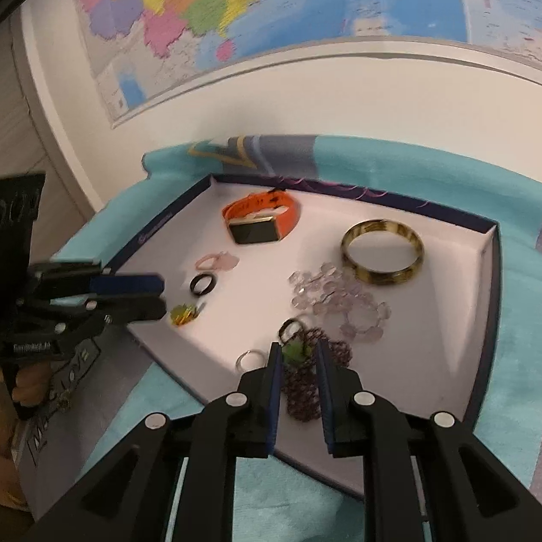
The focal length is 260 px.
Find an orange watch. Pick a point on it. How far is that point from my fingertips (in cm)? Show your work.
Where the fingertips would meet: pixel (298, 358), depth ≈ 12.9 cm
Orange watch: pixel (267, 227), depth ≈ 20.5 cm
Ahead = object depth - fingertip depth = 20.5 - 12.9 = 7.6 cm
Right of the fingertips ≈ -2.4 cm
Down from the fingertips ≈ -8.3 cm
Straight-line distance = √(ahead² + right² + down²) = √(7.6² + (-2.4)² + (-8.3)²) = 11.5 cm
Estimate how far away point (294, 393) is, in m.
0.129
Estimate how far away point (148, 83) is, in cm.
31.8
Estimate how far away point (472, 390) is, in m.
0.097
